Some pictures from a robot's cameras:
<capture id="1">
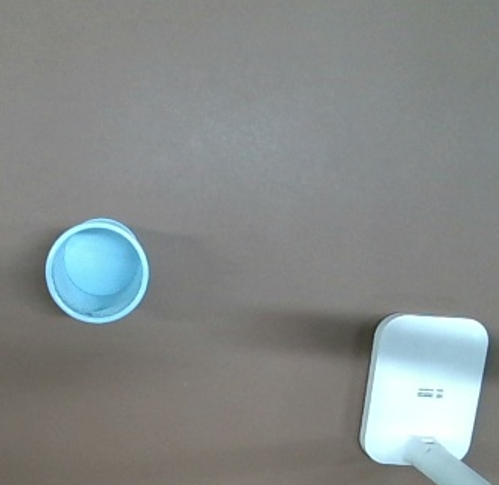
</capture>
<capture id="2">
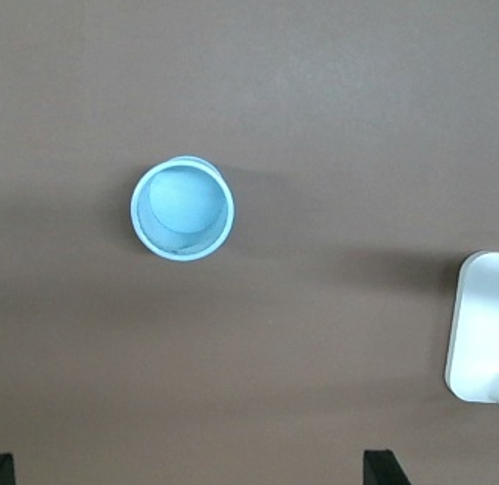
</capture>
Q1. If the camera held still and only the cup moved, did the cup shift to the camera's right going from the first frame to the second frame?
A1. yes

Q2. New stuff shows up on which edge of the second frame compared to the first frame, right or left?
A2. left

